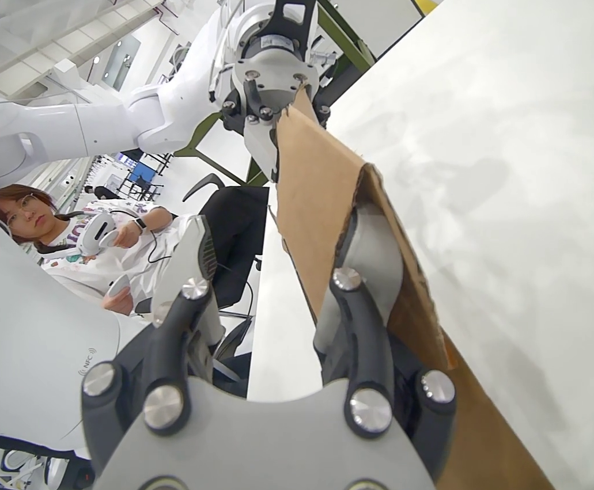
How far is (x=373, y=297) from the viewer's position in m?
0.085

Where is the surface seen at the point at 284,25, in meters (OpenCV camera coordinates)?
(-0.010, -0.197, 0.219)

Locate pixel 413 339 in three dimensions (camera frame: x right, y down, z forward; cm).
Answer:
(4.0, 3.2, 9.7)

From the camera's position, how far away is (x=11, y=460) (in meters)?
2.094

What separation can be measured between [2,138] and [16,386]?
0.350 meters

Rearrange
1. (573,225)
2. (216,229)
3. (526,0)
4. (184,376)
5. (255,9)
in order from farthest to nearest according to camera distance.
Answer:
1. (216,229)
2. (526,0)
3. (255,9)
4. (573,225)
5. (184,376)

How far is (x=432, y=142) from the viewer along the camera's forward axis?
0.323 m

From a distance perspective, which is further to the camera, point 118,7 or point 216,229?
point 118,7

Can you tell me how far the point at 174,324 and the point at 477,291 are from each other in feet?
0.803

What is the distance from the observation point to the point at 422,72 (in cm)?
37.7

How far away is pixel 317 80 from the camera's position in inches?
8.55

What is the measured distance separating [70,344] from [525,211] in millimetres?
567

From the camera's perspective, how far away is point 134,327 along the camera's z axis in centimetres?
49.8

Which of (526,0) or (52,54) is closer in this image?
(526,0)

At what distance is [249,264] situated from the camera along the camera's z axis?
2.755ft

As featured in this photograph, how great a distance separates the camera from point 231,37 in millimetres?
255

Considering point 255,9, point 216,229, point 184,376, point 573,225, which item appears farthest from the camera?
point 216,229

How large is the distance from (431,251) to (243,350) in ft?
2.390

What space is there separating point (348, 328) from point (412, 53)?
1.652 ft

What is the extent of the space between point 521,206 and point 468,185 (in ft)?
0.176

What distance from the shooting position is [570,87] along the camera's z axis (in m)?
0.222

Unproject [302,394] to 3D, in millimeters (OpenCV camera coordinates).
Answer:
(6, 176, 338)
